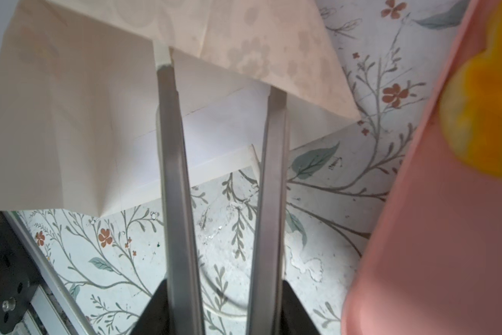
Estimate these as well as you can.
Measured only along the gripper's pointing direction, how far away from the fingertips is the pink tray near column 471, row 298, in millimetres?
17mm in the pointing direction.

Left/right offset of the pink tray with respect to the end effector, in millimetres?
Just about 120mm right.

